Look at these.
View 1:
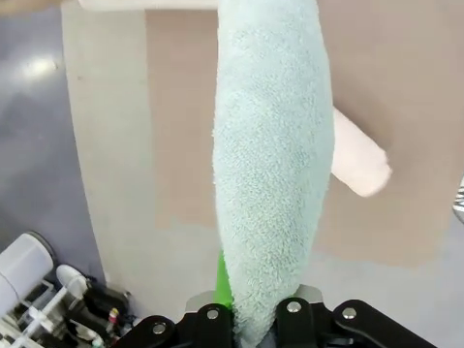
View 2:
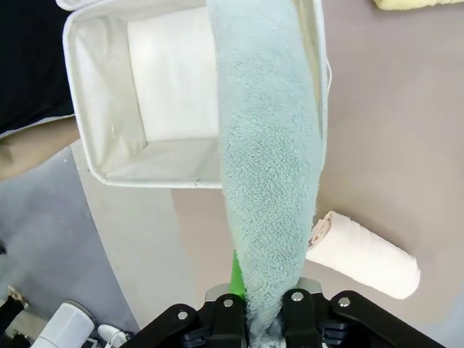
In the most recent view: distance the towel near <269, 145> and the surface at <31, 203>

About 2406 mm.

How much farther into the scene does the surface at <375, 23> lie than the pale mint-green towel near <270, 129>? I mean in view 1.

That's about 336 mm.

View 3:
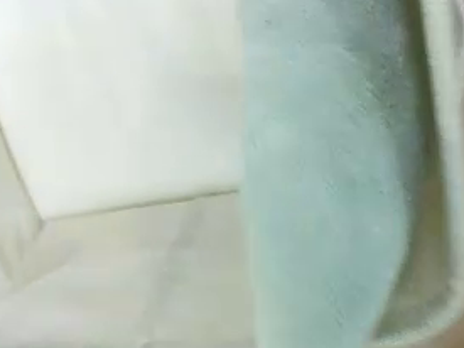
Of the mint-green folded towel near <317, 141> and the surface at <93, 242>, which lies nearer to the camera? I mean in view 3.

The mint-green folded towel near <317, 141>, I think.

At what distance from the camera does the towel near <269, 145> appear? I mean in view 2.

128 mm or so.

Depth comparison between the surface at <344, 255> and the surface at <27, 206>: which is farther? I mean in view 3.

My answer is the surface at <27, 206>.

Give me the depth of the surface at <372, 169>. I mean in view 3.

192 mm or so.

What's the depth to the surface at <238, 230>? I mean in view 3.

Roughly 325 mm from the viewpoint.

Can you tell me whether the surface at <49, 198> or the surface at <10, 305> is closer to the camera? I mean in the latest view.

The surface at <10, 305> is closer.

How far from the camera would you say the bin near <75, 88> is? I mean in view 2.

I'd say 315 mm.

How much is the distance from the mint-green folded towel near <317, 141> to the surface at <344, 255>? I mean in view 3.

I get 37 mm.

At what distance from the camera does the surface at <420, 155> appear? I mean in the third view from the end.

The surface at <420, 155> sits about 536 mm away.

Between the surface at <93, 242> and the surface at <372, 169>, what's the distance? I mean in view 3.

The distance is about 212 mm.

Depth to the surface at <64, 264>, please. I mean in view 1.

Estimated at 2680 mm.

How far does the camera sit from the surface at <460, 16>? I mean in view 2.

I'd estimate 289 mm.

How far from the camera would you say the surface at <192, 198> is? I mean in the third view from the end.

Its depth is about 728 mm.

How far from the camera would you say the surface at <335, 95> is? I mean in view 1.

It's about 539 mm away.

